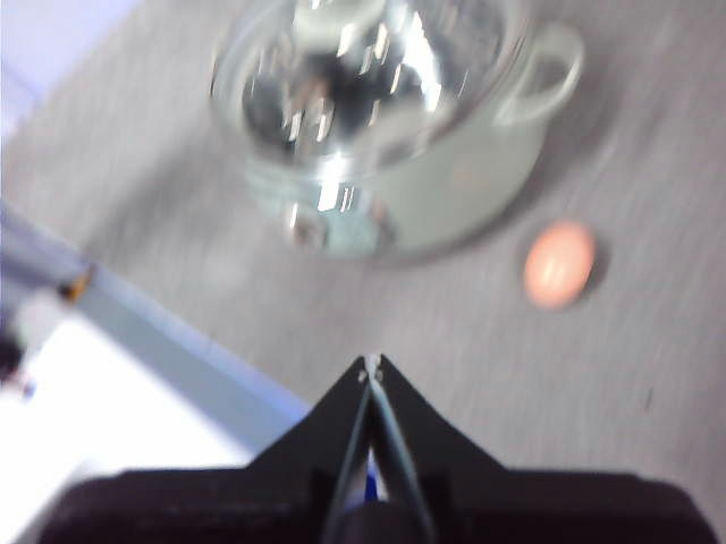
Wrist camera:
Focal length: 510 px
**Question:** What is the remaining forward travel for the fingers to reach the egg?
[A] 30cm
[B] 11cm
[C] 15cm
[D] 21cm
**Answer:** [D]

**Question:** How far must the arm move sideways so the gripper is aligned with the egg?
[A] right by 13cm
[B] left by 13cm
**Answer:** [A]

